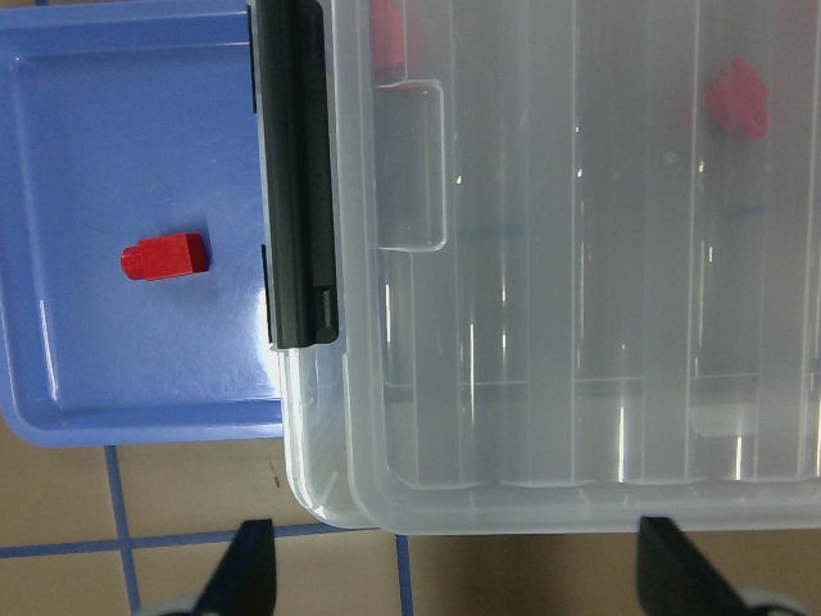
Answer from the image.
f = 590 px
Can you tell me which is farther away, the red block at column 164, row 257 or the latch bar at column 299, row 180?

The farther one is the red block.

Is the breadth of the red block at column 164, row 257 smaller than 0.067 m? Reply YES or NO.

YES

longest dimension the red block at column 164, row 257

Around 6.4 cm long.

